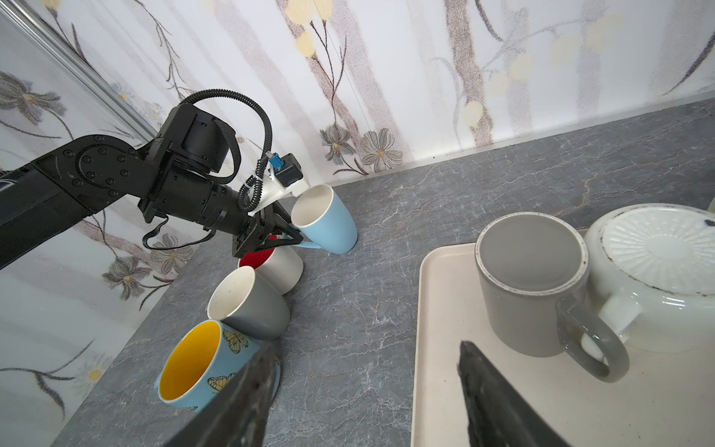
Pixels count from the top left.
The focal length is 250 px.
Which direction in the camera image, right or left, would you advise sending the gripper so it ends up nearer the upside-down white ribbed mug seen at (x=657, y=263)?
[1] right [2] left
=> 1
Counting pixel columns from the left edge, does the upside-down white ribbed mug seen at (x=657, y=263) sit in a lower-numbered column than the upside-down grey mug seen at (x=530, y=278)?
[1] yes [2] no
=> 2
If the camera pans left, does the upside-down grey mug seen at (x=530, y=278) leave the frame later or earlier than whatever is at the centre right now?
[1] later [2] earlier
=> 2
